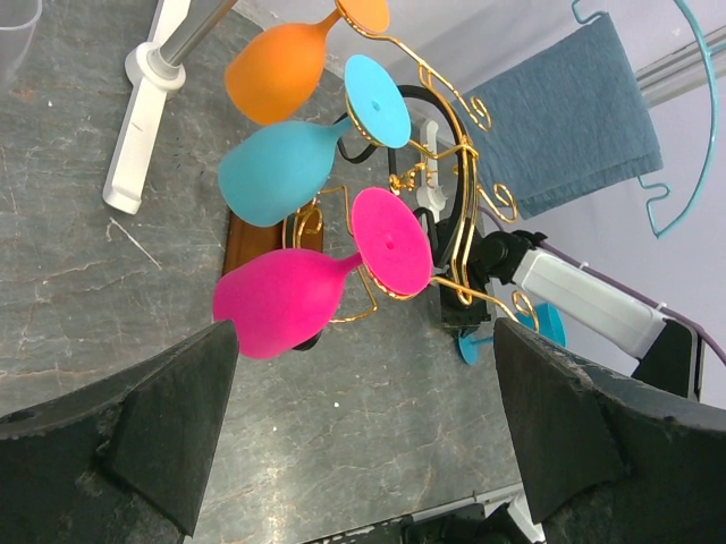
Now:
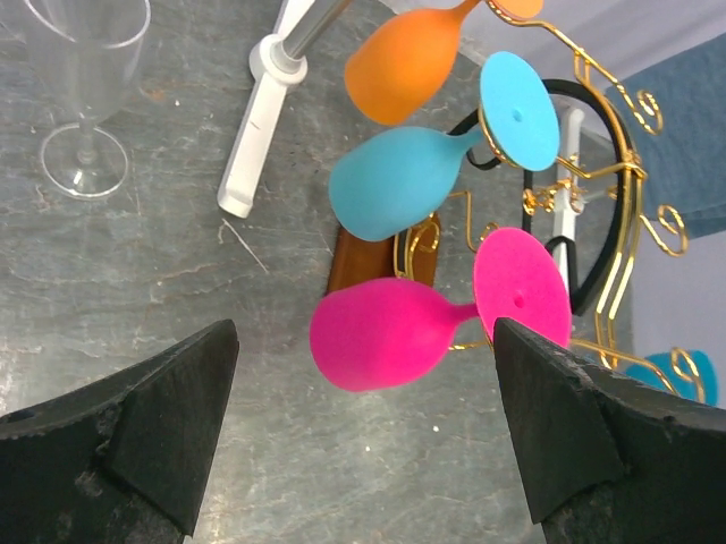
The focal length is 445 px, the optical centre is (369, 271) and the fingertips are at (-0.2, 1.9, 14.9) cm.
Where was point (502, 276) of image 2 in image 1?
[375, 226]
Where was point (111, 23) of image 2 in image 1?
out of view
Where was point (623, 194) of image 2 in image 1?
[462, 169]
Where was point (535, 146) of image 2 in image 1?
[392, 130]
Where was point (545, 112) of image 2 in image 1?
[397, 103]
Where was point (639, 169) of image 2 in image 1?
[472, 150]
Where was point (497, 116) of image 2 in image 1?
[360, 104]
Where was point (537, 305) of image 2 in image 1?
[404, 248]
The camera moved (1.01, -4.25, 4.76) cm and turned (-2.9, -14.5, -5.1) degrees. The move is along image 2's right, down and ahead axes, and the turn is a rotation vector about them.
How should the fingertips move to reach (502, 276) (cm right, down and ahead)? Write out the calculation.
Same point in image 1: (375, 226)
Lens distortion: small
Without the rotation = (375, 226) rotated by (2.9, 14.5, 5.1) degrees = (496, 207)
Disparity in y = 207 − 276 = -69 px
Pixels from centre = 207 − 271 = -64 px
Depth = (focal length × move down − pixels from centre × move ahead) / disparity = (445 × (-4.25) − (-64) × 4.76) / (-69) = (-1891.25 − (-304.64)) / (-69) = -1586.61 / (-69) = 23.0 cm
Right of the camera = (x − centre x) × depth / focal length = (502 − 369) × 23.0 / 445 = 6.9 cm
Down from the camera = (y − centre y) × depth / focal length = (276 − 271) × 23.0 / 445 = 0.3 cm
Offset = (right, down, depth) − fingertips = (6.9, 0.3, 23.0) − (-0.2, 1.9, 14.9) = (7.1, -1.6, 8.1) cm
Is that point where the fingertips would close? no
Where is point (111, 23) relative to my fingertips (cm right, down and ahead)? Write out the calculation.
Same point in image 1: out of view, so can't triangulate
Estimated depth ≈ 23.8 cm
Right of the camera ≈ -14.0 cm
Down from the camera ≈ -13.5 cm
Offset = (right, down, depth) − fingertips = (-14.0, -13.5, 23.8) − (-0.2, 1.9, 14.9) = (-13.8, -15.4, 8.9) cm
Is that point where the fingertips would close? no
